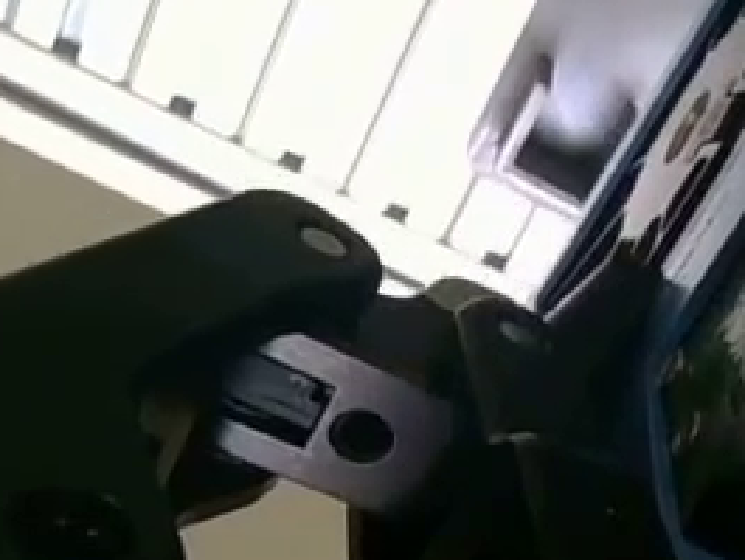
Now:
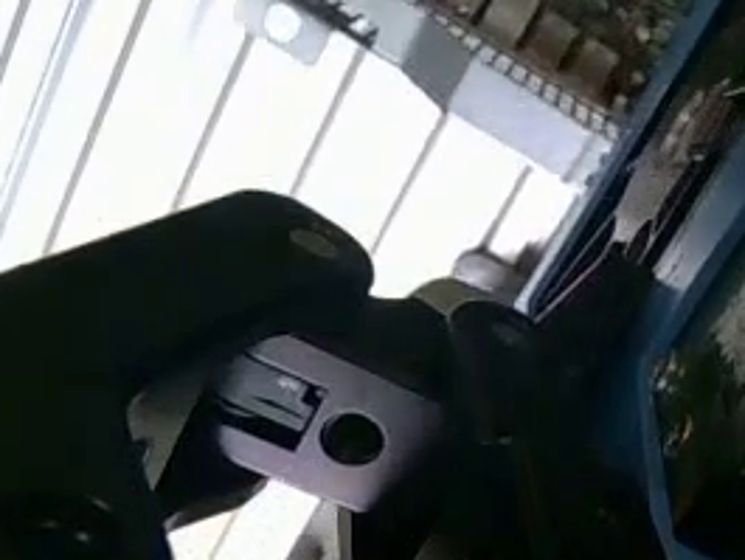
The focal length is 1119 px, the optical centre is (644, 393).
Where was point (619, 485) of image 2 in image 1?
on the gripper
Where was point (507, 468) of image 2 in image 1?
on the gripper
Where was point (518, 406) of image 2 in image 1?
on the gripper
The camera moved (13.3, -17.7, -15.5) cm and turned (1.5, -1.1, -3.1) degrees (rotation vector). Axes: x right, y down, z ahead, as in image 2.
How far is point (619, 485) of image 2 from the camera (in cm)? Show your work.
Same point in image 1: it moves with the camera, so can't triangulate
Depth ~ 10.1 cm
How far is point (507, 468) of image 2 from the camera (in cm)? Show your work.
Same point in image 1: it moves with the camera, so can't triangulate
Depth ~ 9.7 cm
